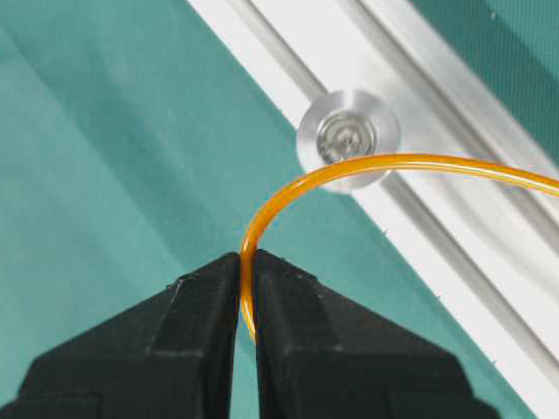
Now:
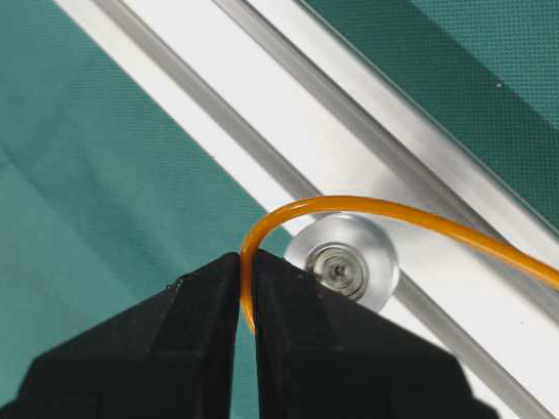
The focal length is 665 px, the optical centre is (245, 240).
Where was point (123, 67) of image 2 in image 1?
out of view
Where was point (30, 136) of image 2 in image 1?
[42, 28]
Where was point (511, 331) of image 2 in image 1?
[486, 225]
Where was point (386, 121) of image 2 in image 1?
[396, 27]
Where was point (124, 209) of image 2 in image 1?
[129, 105]
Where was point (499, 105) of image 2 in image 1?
[492, 31]
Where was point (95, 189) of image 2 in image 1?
[103, 84]
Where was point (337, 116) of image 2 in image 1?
[352, 19]
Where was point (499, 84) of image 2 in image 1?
[494, 13]
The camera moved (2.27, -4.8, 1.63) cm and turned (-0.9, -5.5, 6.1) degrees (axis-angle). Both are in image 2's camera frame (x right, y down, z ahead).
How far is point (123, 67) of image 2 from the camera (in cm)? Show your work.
Same point in image 1: out of view, so can't triangulate
Depth by eye ~ 24.7 cm
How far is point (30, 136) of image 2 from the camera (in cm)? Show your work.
Same point in image 1: (42, 28)
Lens distortion: small
With the camera's turn undone = (42, 28) rotated by (0.9, 5.5, -6.1) degrees = (88, 41)
Parallax in y = 41 - 136 = -95 px
Pixels from centre = 41 - 240 = -199 px
Depth = (focal length * move down - pixels from centre * move ahead) / parallax = (665 * (-4.8) - (-199) * 1.63) / (-95) = (-3192 - (-324.37)) / (-95) = -2867.63 / (-95) = 30.2 cm
